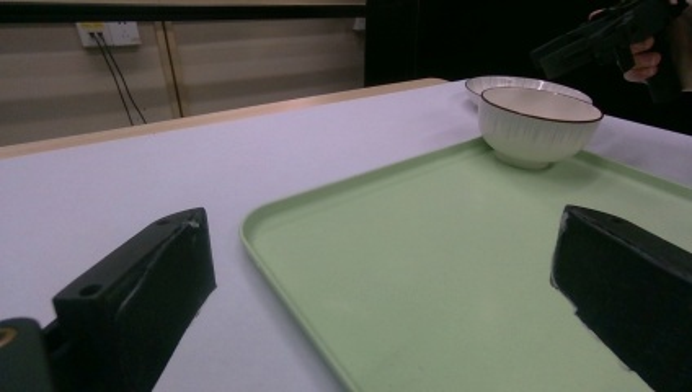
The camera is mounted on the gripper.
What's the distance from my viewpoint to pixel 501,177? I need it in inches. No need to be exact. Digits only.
14

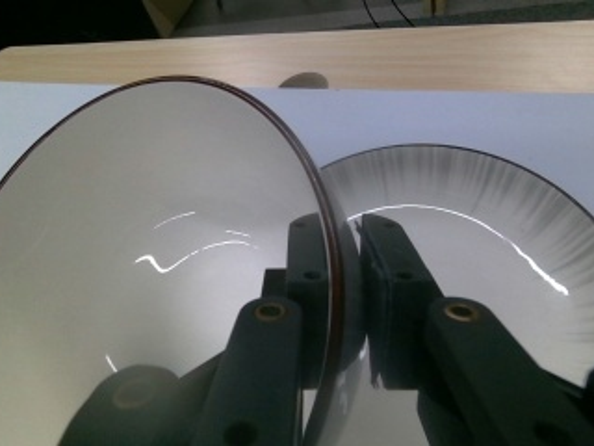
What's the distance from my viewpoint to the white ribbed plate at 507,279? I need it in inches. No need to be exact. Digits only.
8

